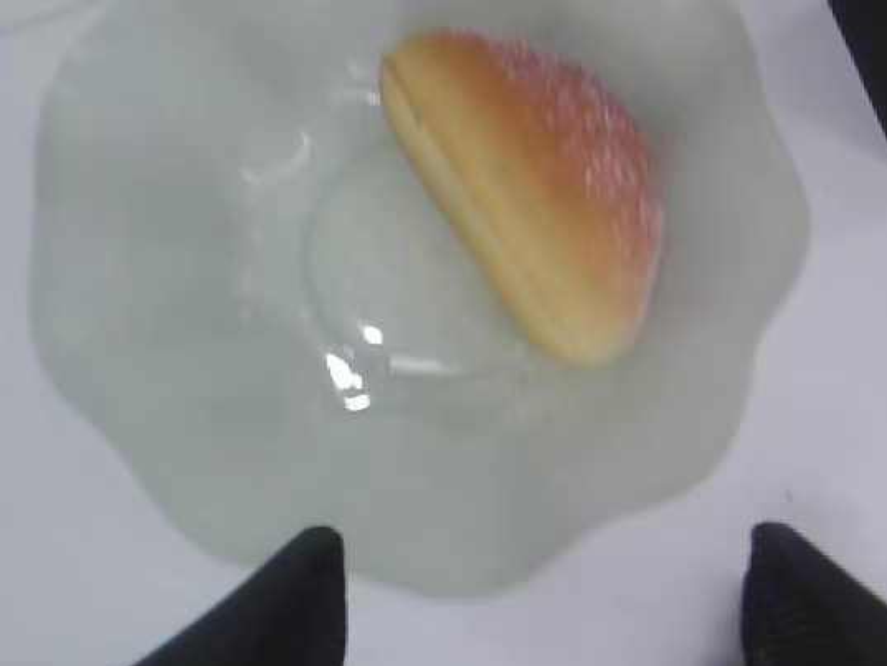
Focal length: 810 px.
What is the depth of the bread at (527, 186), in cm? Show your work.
Actual size ≈ 6.0 cm
Edges: (458, 232), (631, 119)
Apparent size = √((631 − 458)² + (232 − 119)²) = 207 px
Depth = focal length × actual size ÷ apparent size = 810 × 6.0 ÷ 207 = 23.5 cm
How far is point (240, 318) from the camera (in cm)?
27.2
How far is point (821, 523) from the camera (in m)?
0.286
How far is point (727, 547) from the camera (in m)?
0.285
